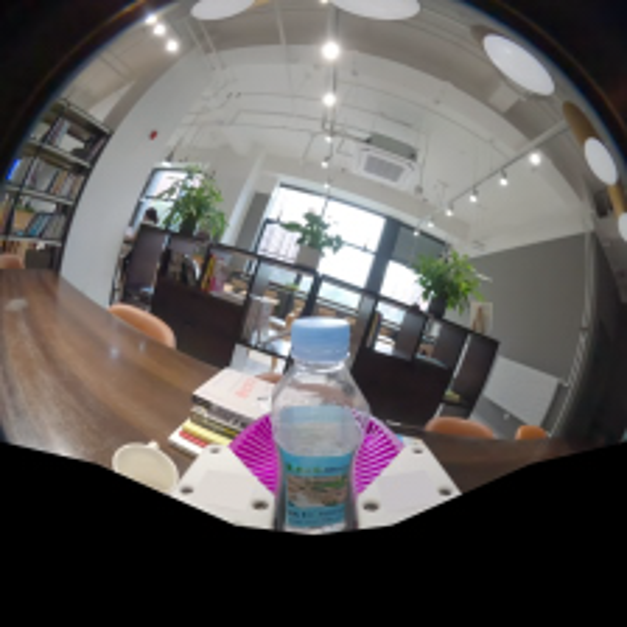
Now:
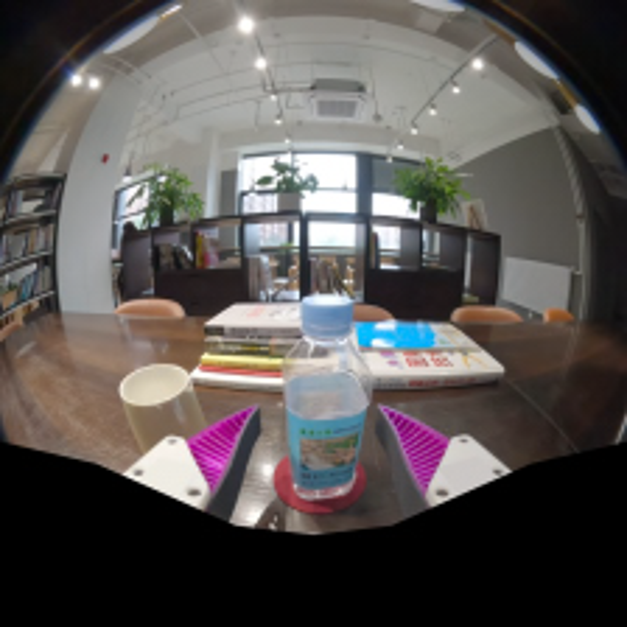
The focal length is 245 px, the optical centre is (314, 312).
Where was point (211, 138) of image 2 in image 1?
[257, 155]
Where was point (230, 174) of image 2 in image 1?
[263, 198]
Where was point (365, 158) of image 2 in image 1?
[394, 223]
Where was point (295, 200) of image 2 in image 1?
[315, 257]
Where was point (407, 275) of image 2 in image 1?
[399, 362]
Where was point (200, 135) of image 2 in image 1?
[248, 148]
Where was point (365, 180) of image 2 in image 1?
[386, 246]
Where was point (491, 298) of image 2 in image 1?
[472, 398]
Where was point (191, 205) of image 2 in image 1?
[215, 223]
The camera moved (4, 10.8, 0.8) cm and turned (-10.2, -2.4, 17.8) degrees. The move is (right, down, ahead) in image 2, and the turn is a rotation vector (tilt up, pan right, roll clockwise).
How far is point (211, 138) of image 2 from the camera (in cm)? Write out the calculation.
Match in image 1: (257, 155)
Lens distortion: too large to triangulate
Depth by eye ~ 449.8 cm
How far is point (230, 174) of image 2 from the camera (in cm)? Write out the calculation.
Match in image 1: (263, 198)
Lens distortion: too large to triangulate
Depth by eye ~ 546.0 cm
